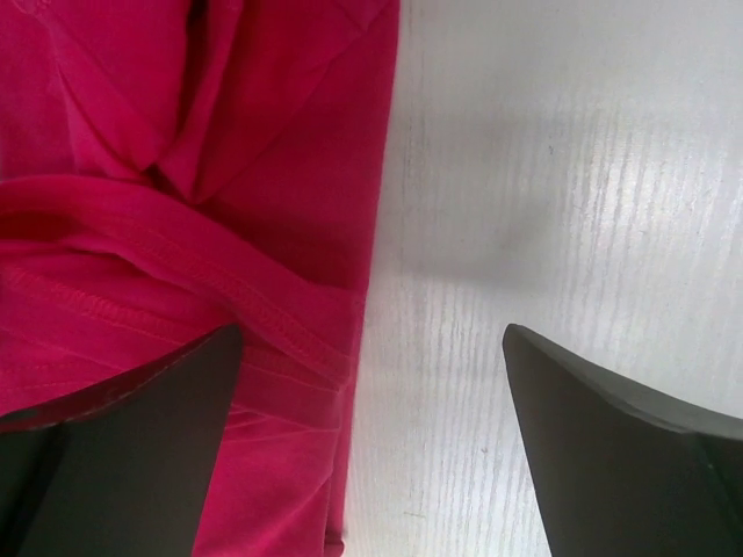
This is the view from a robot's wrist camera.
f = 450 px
Lining my fingers up with the cloth seen at 174,174 takes a sideways move of 6.9 cm to the left.
The depth at the cloth seen at 174,174 is 15.9 cm.
